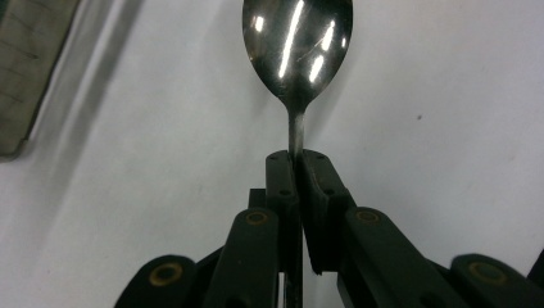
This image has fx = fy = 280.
What's the camera's distance to the surface at x=28, y=218 in cm? Answer: About 12.9 cm.
I need the actual distance from the surface at x=276, y=130 to the surface at x=421, y=37, not the on-screen one. Answer in cm. Answer: About 7.7 cm.
Estimate how far from the lens the surface at x=182, y=58 is. Answer in cm. Answer: About 12.4 cm.
How far does the surface at x=78, y=202 lie from the point of view of this shot in cm? Answer: About 12.8 cm.
Tell me how far into the scene the surface at x=60, y=85 sits, measured from the camera. Answer in cm. Answer: About 12.4 cm.
I need to know if the surface at x=276, y=130 is closer than 5.2 cm to the camera. True or false? Answer: False.
